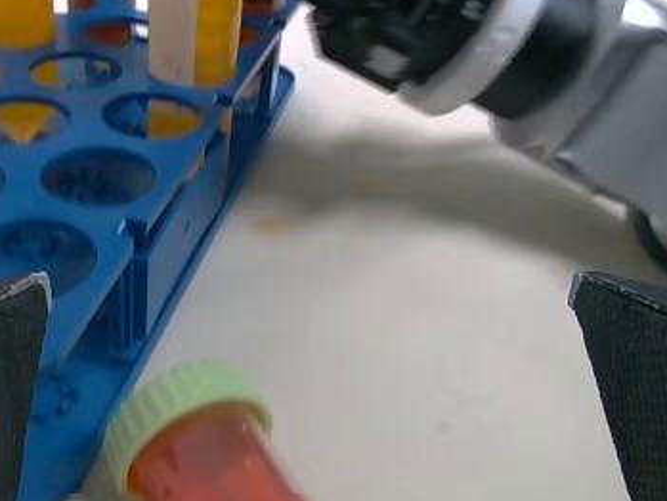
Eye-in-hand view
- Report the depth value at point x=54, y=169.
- approximately 18.4 centimeters
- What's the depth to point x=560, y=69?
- approximately 23.5 centimeters
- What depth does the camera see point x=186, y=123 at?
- approximately 21.8 centimeters
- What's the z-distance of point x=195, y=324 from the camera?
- approximately 21.0 centimeters
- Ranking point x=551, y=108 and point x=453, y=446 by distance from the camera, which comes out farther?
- point x=551, y=108
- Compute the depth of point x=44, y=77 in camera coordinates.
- approximately 22.9 centimeters
